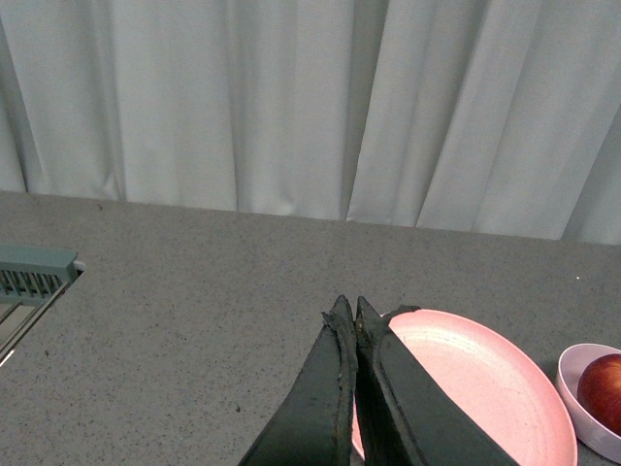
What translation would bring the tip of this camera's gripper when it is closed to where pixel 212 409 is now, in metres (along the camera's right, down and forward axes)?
(-0.107, 0.150, 0.281)

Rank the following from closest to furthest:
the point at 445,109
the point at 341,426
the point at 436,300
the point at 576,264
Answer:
the point at 341,426 → the point at 436,300 → the point at 445,109 → the point at 576,264

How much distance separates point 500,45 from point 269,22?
32.2 centimetres

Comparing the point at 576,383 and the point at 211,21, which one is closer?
the point at 576,383

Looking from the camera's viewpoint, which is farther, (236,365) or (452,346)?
(452,346)

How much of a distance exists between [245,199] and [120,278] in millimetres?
258

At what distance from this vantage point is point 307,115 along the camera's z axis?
24.00 inches

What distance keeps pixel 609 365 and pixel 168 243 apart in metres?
0.58

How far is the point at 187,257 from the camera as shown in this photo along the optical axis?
0.59 meters

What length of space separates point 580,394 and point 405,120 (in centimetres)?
42.0

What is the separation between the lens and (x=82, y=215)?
0.67 m

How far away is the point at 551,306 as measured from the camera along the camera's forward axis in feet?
1.82

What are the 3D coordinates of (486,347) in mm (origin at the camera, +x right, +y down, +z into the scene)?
(209, 128, 454)

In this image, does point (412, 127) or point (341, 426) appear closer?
point (341, 426)

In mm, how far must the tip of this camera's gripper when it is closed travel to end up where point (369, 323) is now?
16

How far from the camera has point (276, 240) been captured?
64.3 centimetres

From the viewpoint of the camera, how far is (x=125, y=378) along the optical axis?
40.6 centimetres

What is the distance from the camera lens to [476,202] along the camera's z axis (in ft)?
2.18

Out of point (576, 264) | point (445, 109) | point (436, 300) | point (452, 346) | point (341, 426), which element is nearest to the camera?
point (341, 426)

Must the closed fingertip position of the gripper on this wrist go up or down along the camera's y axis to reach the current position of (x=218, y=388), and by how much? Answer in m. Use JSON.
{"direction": "down", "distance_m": 0.138}

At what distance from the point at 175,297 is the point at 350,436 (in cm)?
48.9

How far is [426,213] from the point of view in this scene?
68.4 cm

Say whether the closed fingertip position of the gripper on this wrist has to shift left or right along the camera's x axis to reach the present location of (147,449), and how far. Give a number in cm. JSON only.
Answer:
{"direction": "left", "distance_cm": 15.6}

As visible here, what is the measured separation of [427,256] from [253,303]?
30.0 cm

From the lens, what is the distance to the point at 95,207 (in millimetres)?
695

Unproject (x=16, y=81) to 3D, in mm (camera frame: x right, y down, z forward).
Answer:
(-469, -253, 615)

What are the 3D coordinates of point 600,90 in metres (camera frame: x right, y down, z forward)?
(0.425, -0.216, 0.561)
